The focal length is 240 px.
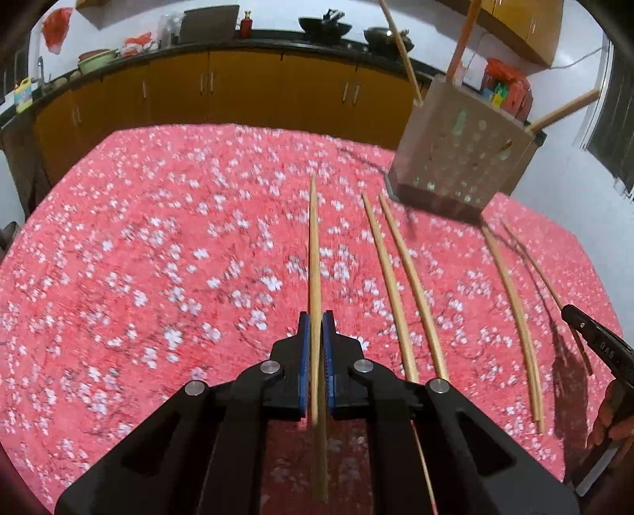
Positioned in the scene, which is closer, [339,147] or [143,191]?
[143,191]

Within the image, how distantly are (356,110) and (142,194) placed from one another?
1.27m

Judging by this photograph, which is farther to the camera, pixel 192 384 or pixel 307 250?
pixel 307 250

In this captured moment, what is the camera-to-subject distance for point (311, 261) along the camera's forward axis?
0.569 ft

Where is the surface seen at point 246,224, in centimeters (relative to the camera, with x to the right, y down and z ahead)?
(-5.6, -2.7, 19.1)

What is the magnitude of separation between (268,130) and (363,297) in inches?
10.85

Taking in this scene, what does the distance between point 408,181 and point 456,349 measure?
0.563 feet

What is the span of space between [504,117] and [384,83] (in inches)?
46.43

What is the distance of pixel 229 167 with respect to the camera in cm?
24.0

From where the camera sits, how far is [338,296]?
0.16 metres

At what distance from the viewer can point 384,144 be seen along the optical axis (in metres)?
1.32

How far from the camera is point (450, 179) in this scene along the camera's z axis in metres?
0.23

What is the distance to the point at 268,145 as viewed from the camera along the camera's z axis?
28.4 cm

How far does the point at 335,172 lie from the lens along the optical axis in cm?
26.9

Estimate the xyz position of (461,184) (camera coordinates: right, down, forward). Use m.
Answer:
(0.160, -0.081, 0.228)

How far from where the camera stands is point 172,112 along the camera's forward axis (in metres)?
1.04

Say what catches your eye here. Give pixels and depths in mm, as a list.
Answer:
- wooden chopstick [314,253]: 179 mm
- beige perforated utensil holder [463,162]: 207 mm
- red floral tablecloth [158,258]: 154 mm

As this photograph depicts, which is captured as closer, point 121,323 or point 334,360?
point 334,360
